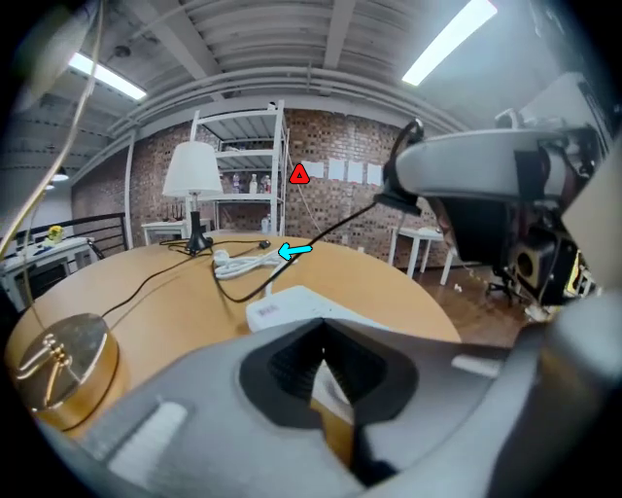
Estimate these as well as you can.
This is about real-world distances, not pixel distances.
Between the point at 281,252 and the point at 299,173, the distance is 156.4 cm.
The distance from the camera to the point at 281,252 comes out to 35.9 cm.
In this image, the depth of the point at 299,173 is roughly 163.7 cm.
